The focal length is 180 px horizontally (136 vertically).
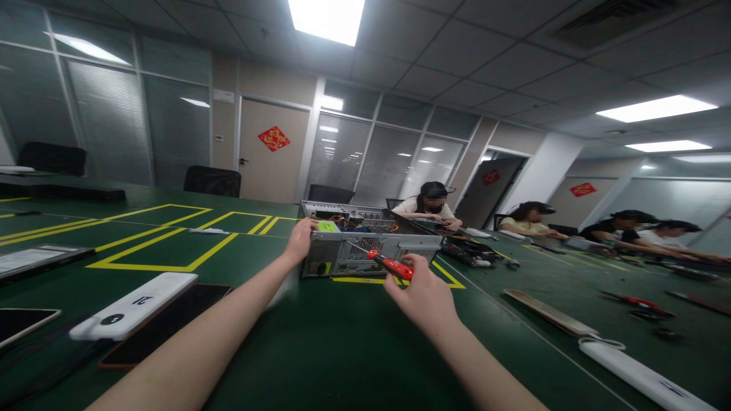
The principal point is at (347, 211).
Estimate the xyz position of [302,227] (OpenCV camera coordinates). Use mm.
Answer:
(-103, 47, 409)

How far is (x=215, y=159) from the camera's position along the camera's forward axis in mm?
2618

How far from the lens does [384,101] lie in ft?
8.974

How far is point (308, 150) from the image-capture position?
279.5cm

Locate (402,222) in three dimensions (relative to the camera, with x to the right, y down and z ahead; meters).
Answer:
(0.228, 0.056, 0.759)

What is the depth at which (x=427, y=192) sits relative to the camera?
1369 mm

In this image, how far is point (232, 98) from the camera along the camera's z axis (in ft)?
7.679

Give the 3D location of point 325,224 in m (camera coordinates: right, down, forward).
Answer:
(-0.065, 0.047, 0.516)

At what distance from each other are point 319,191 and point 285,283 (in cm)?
138.6

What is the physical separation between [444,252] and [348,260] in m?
0.491

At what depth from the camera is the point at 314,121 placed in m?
2.625

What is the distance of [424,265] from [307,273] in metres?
0.306

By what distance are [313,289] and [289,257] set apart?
0.168m

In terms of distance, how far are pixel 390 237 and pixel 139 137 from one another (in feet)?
11.397

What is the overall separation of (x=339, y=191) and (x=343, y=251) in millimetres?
1378

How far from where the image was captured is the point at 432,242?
1.759ft

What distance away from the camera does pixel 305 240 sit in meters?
0.394

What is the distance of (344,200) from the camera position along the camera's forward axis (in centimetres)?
176.2
